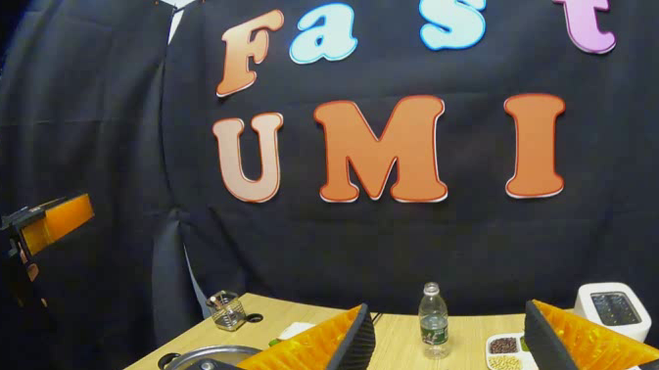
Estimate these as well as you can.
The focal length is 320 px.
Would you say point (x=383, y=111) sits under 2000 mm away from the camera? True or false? True
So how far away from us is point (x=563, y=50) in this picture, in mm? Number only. 596
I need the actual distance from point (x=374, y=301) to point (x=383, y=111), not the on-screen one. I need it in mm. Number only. 656
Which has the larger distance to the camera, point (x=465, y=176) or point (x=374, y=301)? point (x=374, y=301)
